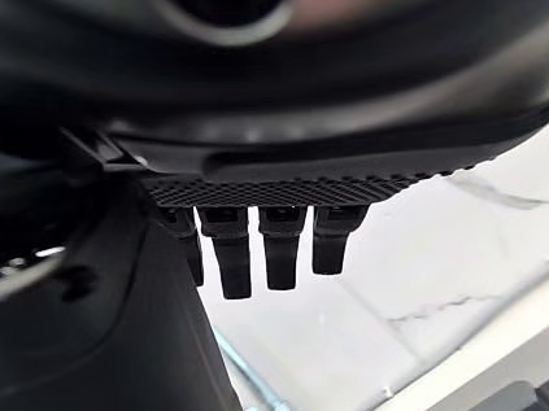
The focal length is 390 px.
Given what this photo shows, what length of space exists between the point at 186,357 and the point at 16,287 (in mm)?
28

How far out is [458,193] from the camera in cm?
43.5

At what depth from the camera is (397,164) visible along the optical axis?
0.067 metres

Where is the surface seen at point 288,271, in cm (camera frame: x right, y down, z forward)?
(0.7, 3.2, 18.3)

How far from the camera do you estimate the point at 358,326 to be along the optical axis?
515 millimetres

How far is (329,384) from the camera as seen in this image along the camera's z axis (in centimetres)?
55.1

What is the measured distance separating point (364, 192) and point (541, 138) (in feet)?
1.270

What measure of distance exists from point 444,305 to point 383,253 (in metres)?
0.093

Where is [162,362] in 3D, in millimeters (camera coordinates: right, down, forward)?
(-17, 24, 59)

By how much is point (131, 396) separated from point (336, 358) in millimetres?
531

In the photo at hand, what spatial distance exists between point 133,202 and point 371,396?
21.62 inches

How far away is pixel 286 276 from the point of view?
0.608 ft

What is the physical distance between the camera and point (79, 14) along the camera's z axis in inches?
1.77

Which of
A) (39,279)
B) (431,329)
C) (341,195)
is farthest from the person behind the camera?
(431,329)

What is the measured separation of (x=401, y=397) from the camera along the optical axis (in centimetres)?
41.9

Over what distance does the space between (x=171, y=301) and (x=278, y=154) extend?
29 mm

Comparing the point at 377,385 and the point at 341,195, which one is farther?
the point at 377,385

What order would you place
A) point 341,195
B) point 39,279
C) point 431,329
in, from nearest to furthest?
point 39,279 → point 341,195 → point 431,329

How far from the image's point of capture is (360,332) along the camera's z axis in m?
0.516

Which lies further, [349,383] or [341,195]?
[349,383]

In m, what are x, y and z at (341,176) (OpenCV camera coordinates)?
(0.013, -0.005, 0.074)

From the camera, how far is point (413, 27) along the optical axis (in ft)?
0.160
